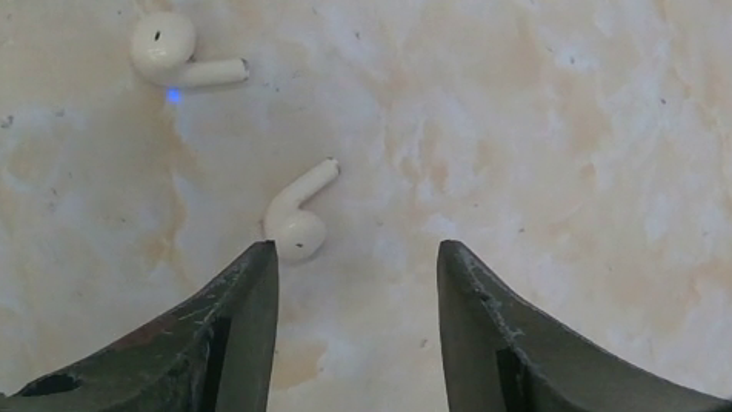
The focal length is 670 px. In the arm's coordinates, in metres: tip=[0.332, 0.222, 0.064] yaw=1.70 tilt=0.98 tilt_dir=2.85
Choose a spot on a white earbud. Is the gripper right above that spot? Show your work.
White earbud: pixel (165, 31)
Spot straight below the gripper: (270, 236)
Error right in the picture: about -0.033 m
Error up in the picture: about 0.053 m
Picture right, in the arm's axes = (cos(yaw), sin(yaw)) = (cos(1.70), sin(1.70)) = (-0.129, 0.992)
Picture up, in the arm's axes = (-sin(yaw), cos(yaw)) = (-0.992, -0.129)
Move = error right * picture right + error up * picture up = -0.033 * (-0.129, 0.992) + 0.053 * (-0.992, -0.129) = (-0.048, -0.040) m
Goal = tip + move = (0.332, 0.222) + (-0.048, -0.040) = (0.284, 0.182) m
Distance to move = sqrt((-0.048)^2 + (-0.040)^2) = 0.062 m
Lined up (within 0.02 m)? 0.062 >= 0.02, so no
